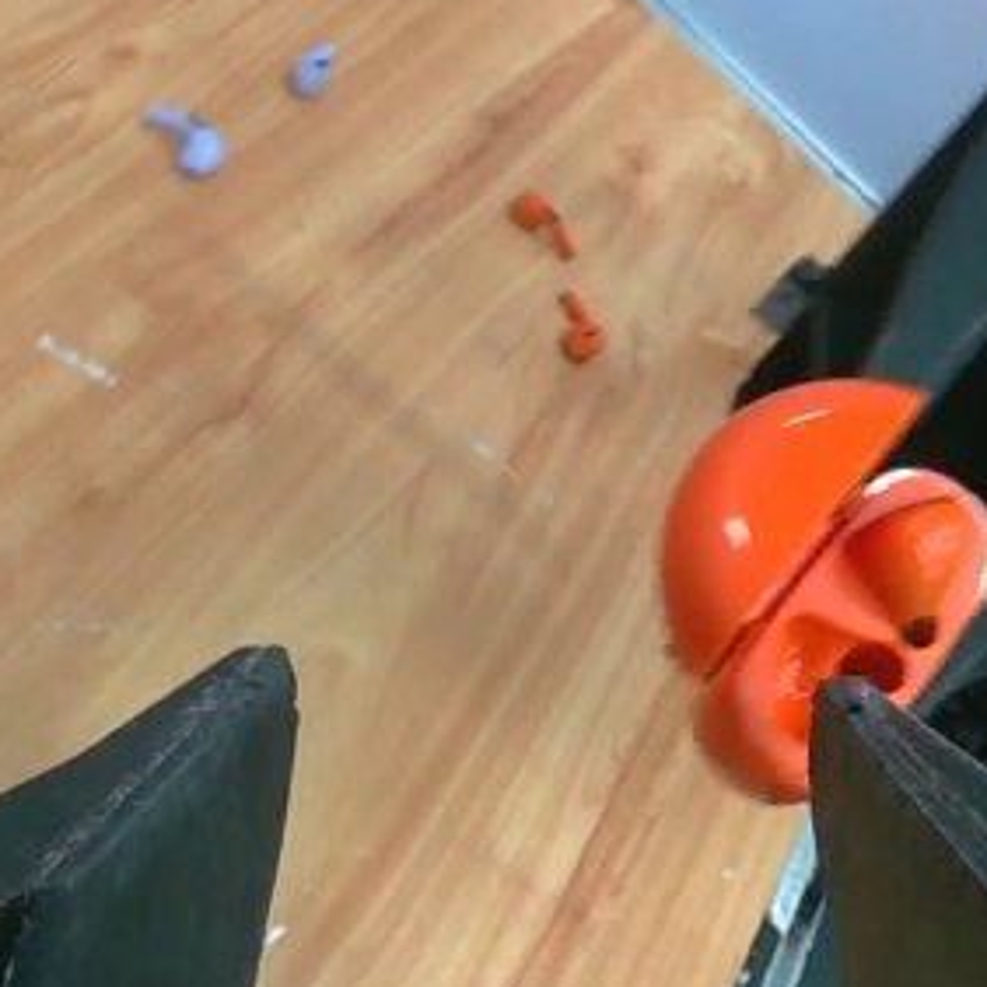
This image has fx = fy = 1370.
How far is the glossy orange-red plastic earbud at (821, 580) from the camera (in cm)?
17.0
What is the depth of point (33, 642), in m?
0.384
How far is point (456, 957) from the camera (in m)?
0.408
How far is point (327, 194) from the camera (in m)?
0.515
